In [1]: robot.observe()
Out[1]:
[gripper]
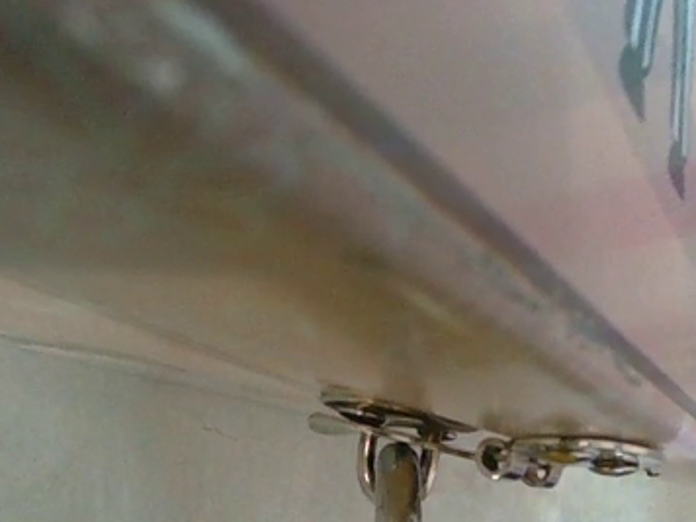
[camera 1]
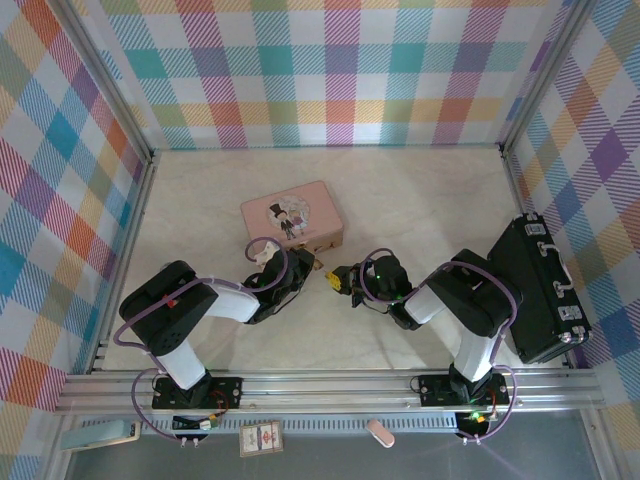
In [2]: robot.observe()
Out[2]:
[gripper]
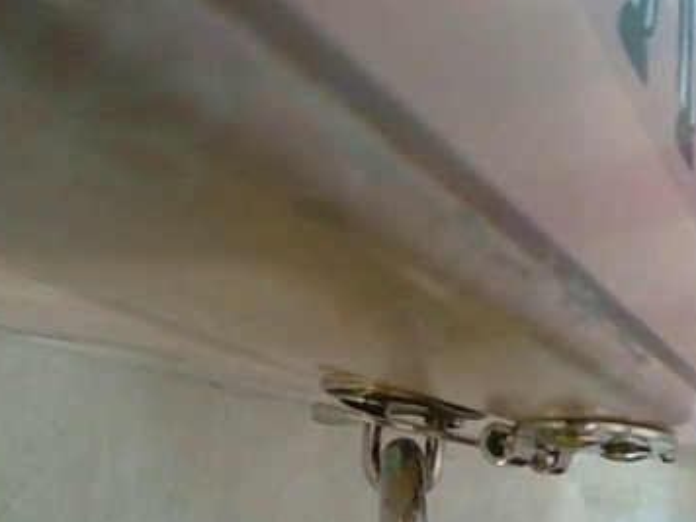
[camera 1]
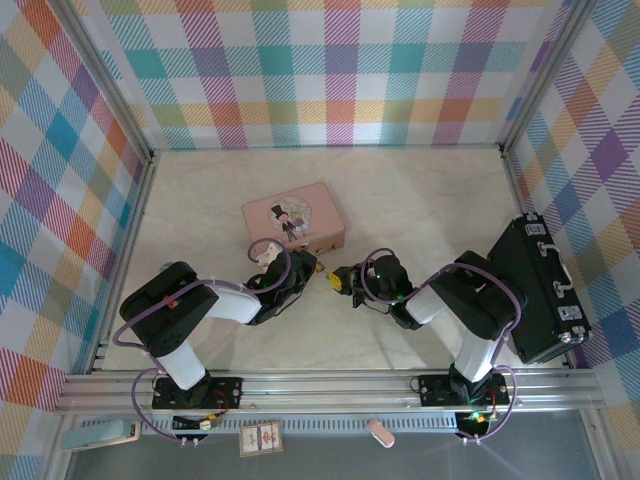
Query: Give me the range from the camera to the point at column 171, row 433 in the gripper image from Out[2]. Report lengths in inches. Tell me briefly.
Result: That's 5 inches.
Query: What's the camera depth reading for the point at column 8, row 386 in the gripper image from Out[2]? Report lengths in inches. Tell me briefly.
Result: Roughly 4 inches from the viewpoint.
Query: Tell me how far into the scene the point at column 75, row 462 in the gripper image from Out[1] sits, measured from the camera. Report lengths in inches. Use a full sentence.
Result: The camera is 4 inches from the point at column 75, row 462 in the gripper image from Out[1].
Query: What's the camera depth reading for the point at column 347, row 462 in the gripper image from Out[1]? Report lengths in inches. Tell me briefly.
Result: 7 inches.
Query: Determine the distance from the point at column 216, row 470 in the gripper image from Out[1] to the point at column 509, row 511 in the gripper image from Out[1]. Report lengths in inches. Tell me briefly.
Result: Around 6 inches.
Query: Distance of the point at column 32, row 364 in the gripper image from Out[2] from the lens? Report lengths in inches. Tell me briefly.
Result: It's roughly 4 inches from the lens.
